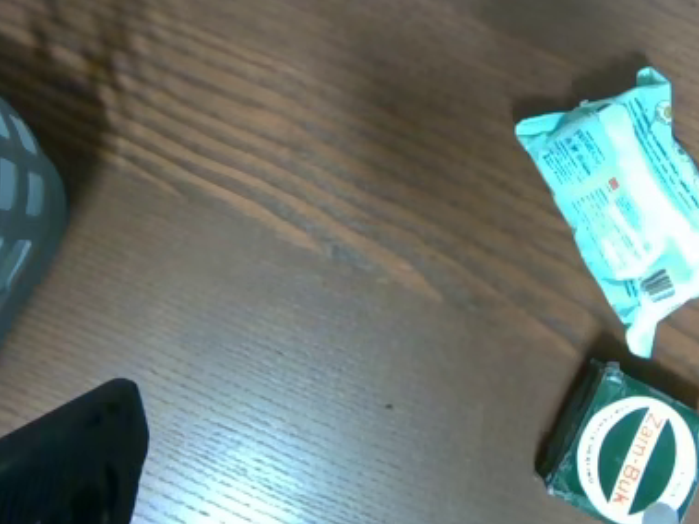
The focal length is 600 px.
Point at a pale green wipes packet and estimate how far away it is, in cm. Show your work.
Location: (664, 246)
Endpoints: (593, 101), (696, 295)
Size in pixels = √((696 - 593)² + (295 - 101)²) = 220 px
True size ≈ 10.0 cm
Depth = focal length × true size / size in pixels = 600 × 10.0 / 220 = 27.3 cm
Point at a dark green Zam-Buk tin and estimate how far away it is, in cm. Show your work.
Location: (622, 460)
Endpoints: (559, 417), (696, 486)
Size in pixels = √((696 - 559)² + (486 - 417)²) = 153 px
True size ≈ 6.6 cm
Depth = focal length × true size / size in pixels = 600 × 6.6 / 153 = 25.9 cm
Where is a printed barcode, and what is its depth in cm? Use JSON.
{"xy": [655, 285], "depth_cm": 27.3}
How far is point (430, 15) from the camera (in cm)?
31.4
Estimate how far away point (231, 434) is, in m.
0.276
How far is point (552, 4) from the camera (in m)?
0.322
